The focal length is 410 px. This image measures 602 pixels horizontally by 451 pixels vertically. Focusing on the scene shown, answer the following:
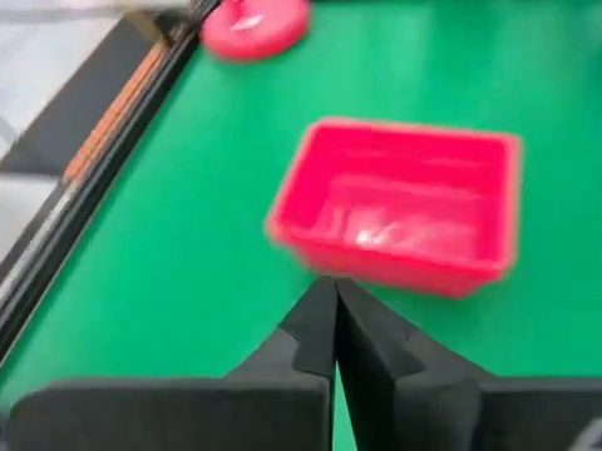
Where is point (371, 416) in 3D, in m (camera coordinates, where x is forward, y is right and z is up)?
(0.070, 0.012, -0.033)

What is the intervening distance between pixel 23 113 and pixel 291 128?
7.696 ft

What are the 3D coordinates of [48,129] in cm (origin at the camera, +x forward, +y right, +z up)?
(201.0, -127.2, 48.3)

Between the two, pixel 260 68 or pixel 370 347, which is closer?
pixel 370 347

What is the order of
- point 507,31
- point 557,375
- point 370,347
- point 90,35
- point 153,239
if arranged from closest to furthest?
point 370,347 < point 557,375 < point 153,239 < point 507,31 < point 90,35

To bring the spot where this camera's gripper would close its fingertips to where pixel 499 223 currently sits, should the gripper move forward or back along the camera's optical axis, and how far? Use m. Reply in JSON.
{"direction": "forward", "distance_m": 0.158}

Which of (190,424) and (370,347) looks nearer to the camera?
(190,424)

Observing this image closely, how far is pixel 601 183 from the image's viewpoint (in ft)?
1.124

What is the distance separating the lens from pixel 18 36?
9.129 ft

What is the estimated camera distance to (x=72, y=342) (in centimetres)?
34.1

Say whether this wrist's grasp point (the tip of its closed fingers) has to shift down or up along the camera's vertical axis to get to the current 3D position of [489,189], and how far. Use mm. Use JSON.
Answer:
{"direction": "up", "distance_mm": 49}

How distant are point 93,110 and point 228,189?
196.0 centimetres

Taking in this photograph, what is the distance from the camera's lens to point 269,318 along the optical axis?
32.3 cm

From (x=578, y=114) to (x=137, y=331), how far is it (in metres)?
0.452

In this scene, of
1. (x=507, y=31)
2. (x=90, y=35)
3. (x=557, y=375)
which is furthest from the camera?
(x=90, y=35)

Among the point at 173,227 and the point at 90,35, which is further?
the point at 90,35

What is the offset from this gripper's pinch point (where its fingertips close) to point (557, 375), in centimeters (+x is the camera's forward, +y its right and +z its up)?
(15.4, 15.9, -7.8)

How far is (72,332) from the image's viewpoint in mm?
347

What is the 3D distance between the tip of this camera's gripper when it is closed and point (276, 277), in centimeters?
23.8

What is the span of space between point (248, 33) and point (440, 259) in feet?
1.406

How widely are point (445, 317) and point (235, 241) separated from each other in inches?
7.51

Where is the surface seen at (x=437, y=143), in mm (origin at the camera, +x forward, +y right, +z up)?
(320, 106, 64)

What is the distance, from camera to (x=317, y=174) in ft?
1.127

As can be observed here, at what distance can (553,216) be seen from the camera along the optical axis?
13.10 inches

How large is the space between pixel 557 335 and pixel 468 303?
5.9 cm

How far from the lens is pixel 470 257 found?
0.315 metres

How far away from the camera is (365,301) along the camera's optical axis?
89mm
